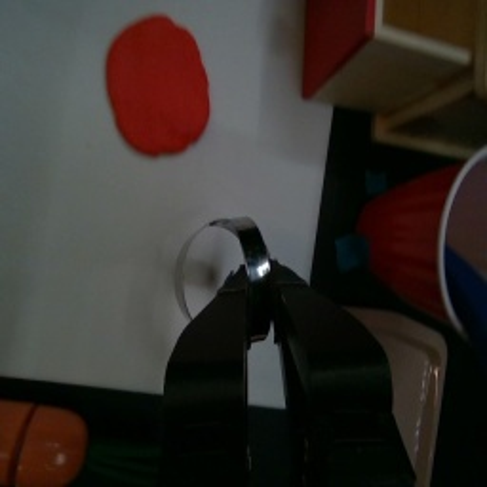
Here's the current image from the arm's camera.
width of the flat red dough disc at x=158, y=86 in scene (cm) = 6.9
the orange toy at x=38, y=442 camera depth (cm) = 19.2
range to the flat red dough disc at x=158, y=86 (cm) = 21.7
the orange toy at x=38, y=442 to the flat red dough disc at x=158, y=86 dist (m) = 0.198
